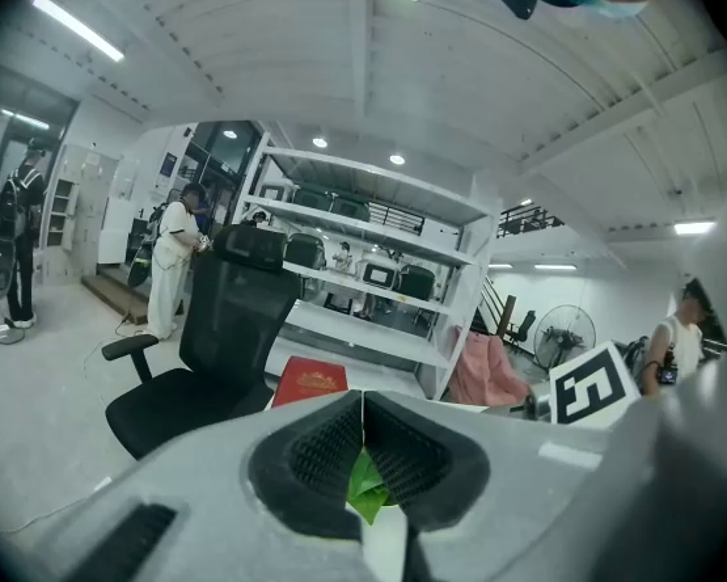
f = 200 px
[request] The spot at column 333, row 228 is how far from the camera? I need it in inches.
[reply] About 71.3 inches
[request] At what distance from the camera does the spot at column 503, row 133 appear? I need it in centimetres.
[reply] About 149.1 centimetres
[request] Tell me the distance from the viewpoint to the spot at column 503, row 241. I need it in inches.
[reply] About 192.2 inches
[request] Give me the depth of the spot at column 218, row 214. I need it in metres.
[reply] About 4.734 metres
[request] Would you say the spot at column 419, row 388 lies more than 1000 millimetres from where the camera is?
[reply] Yes
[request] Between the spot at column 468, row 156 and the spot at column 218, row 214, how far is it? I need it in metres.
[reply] About 6.129 metres
